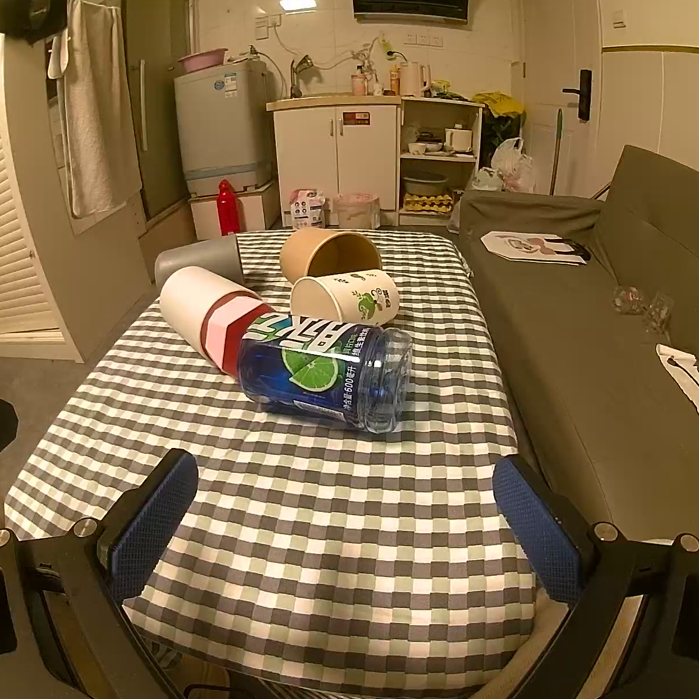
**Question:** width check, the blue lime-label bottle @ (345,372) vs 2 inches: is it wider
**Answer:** Yes

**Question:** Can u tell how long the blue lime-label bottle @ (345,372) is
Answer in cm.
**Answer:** It measures roughly 11.1 centimeters.

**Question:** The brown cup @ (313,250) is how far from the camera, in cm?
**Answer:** The depth is 31.1 centimeters.

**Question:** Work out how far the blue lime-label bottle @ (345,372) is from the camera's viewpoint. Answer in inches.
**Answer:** Somewhere near 8.2 inches.

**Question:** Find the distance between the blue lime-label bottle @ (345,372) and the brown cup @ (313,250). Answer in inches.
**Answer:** 5.9 inches

